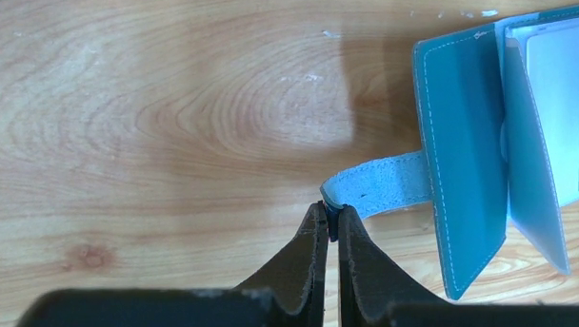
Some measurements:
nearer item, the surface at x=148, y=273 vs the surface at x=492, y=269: the surface at x=148, y=273
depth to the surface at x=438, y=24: 176 millimeters
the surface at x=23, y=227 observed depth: 154 millimeters
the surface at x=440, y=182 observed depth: 151 millimeters
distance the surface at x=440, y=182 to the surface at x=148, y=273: 120 millimeters
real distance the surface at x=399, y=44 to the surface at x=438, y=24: 21 millimeters
